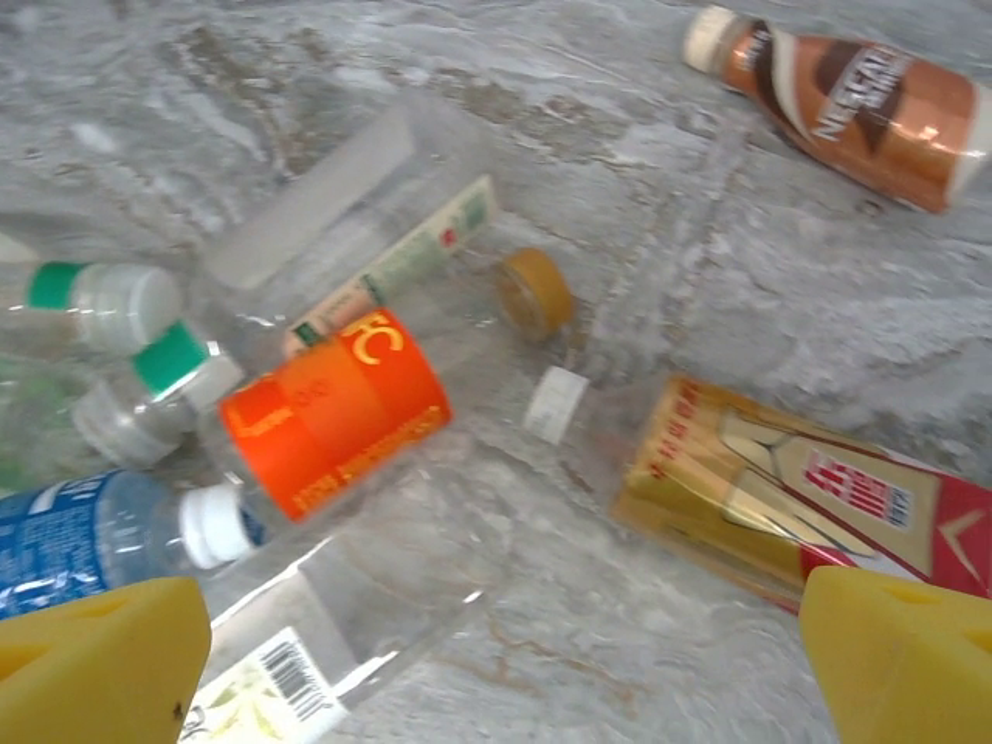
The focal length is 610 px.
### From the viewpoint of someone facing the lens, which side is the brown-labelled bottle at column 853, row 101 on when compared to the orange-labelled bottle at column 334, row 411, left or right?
Left.

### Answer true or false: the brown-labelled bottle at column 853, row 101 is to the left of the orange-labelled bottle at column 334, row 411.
False.

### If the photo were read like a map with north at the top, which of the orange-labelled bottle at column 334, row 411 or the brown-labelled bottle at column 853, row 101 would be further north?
The brown-labelled bottle.

